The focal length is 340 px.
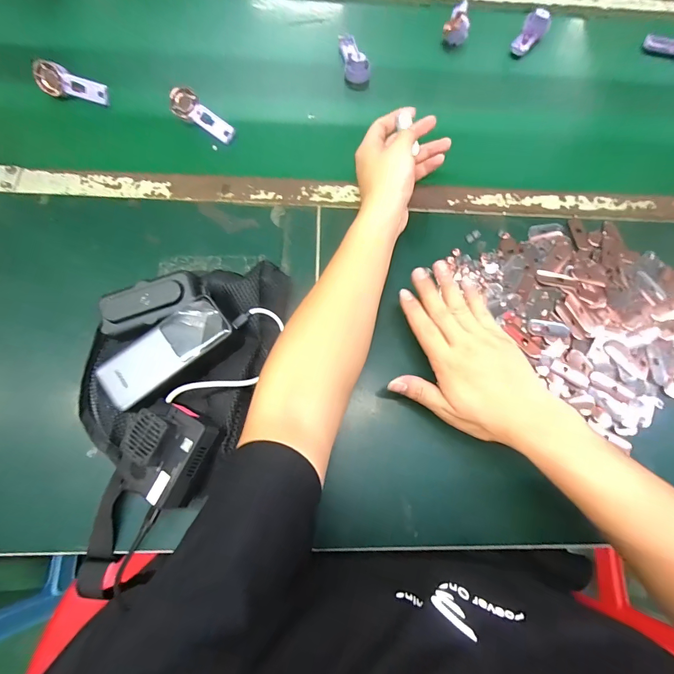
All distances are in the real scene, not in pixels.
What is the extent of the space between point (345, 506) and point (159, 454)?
18.9cm

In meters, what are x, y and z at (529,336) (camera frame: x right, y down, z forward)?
(0.226, 0.000, 0.403)

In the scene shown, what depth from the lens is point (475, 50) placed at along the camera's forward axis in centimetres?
57.6

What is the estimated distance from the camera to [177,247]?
42.8 cm

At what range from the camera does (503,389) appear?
0.324 metres

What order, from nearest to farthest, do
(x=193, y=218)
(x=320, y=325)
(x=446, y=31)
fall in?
(x=320, y=325)
(x=193, y=218)
(x=446, y=31)

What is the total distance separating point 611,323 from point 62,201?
0.694 meters

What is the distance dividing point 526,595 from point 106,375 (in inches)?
16.03

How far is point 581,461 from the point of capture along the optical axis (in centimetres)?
29.4

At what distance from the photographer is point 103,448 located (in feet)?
1.117

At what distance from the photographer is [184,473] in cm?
29.8

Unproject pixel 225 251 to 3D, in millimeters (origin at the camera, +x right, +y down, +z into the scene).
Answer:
(-139, -107, 430)

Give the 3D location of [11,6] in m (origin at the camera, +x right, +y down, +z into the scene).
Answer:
(-0.551, -0.559, 0.583)

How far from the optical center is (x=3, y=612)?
2.216 ft

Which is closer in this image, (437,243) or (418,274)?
(418,274)

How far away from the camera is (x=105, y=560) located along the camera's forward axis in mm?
325

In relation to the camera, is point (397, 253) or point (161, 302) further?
point (397, 253)

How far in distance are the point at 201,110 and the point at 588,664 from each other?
65.9 cm

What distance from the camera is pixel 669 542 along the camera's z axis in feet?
0.847

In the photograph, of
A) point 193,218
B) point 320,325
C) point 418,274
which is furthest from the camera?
point 193,218

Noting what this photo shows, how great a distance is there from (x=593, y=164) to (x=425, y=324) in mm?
574

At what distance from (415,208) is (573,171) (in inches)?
16.52

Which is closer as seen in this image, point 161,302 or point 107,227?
point 161,302
